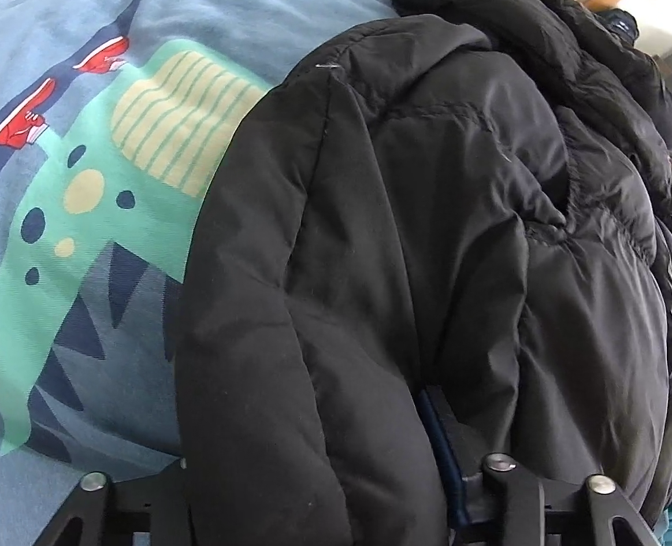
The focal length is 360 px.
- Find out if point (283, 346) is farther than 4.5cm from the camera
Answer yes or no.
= Yes.
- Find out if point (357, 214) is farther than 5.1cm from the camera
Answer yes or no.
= Yes.
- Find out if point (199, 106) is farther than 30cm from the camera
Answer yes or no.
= No.
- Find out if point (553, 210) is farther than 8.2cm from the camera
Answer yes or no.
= Yes.
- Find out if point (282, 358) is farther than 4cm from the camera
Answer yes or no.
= Yes.
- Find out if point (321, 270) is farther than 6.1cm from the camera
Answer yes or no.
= Yes.
